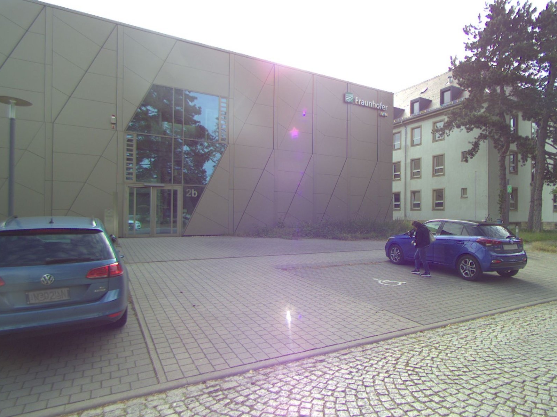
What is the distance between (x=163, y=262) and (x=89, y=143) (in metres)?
9.52

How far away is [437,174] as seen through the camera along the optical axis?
34.7m

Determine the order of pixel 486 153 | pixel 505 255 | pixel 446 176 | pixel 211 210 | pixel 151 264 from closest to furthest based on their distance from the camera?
pixel 505 255, pixel 151 264, pixel 211 210, pixel 486 153, pixel 446 176

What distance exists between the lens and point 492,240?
800 centimetres

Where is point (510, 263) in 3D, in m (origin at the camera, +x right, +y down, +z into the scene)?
(5.73, 1.30, 8.12)

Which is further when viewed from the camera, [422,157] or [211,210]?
[422,157]

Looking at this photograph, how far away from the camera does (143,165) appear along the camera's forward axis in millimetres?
39356

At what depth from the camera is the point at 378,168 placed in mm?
24204

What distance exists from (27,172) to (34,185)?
1.86ft

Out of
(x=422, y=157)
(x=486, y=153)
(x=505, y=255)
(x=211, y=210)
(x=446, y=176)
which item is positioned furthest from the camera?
(x=422, y=157)

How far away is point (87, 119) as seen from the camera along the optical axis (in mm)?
16196

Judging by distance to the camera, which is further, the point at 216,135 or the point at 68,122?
the point at 216,135

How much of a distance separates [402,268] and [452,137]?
2883 cm

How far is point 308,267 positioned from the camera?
9.36 metres

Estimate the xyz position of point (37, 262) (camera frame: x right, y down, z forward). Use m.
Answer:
(-2.56, 0.56, 3.82)

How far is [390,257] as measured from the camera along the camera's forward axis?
1088 cm

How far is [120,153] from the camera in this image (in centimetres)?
1683

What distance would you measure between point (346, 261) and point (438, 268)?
2.60 m

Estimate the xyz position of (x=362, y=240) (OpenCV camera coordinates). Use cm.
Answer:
(403, 148, 1619)

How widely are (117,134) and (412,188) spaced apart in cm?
3093

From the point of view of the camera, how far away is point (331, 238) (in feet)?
55.5

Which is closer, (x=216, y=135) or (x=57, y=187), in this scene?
(x=57, y=187)

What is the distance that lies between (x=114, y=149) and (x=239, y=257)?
973 cm
